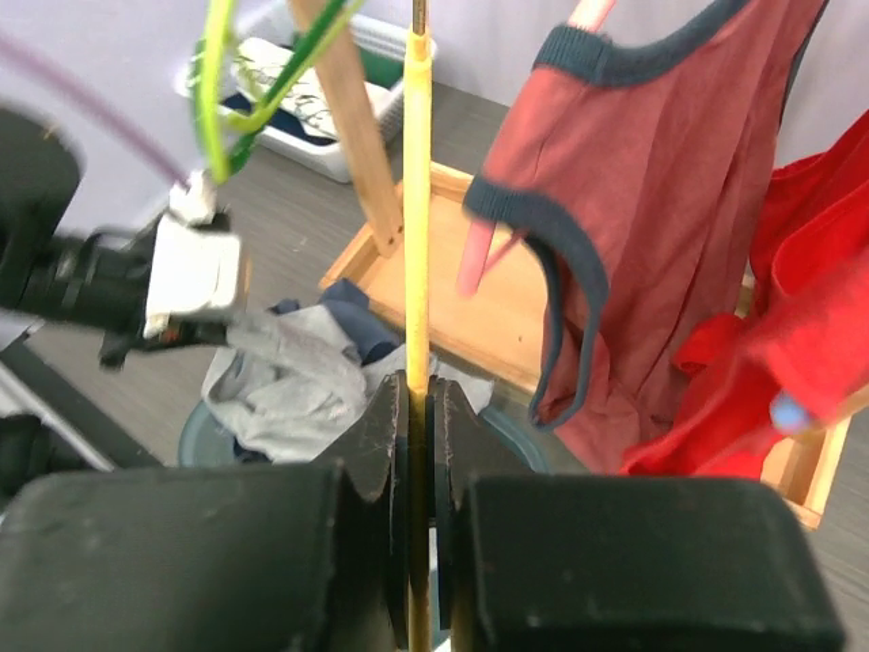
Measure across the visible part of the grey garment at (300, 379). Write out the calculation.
Actual span: about 14.3 cm
Edge pixels: (263, 452), (332, 317)
Span in the image = sqrt((332 - 263)^2 + (452 - 317)^2) = 152 px
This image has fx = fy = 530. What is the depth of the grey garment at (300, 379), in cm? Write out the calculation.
Depth = focal length * actual span / span in the image = 530 * 14.3 / 152 = 49.9 cm
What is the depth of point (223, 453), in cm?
55.8
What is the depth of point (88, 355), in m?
0.713
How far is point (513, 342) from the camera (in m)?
0.636
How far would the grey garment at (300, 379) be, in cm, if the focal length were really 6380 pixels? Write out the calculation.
Depth = focal length * actual span / span in the image = 6380 * 14.3 / 152 = 600.2 cm
